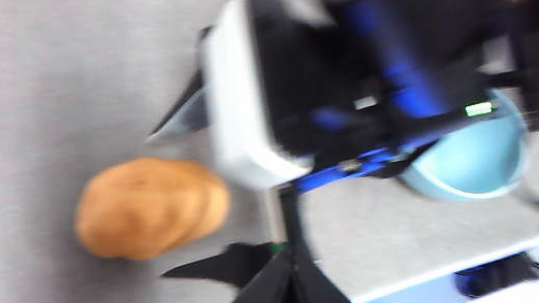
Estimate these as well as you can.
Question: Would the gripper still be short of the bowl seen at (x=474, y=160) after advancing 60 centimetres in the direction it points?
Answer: no

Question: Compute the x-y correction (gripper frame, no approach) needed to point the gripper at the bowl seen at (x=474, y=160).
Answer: 6.4 inches right, then 2.7 inches down

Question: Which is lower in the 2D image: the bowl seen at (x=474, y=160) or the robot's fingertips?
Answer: the robot's fingertips

